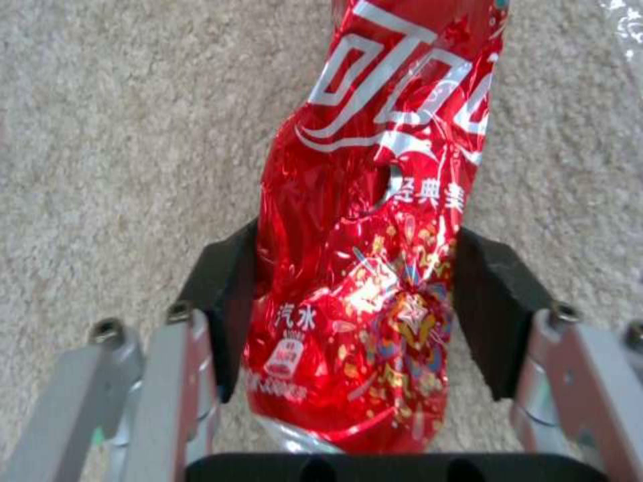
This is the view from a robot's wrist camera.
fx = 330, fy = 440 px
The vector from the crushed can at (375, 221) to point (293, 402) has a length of 4.9 cm.
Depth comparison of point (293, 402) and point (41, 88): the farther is point (41, 88).
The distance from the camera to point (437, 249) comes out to 10.6 cm.
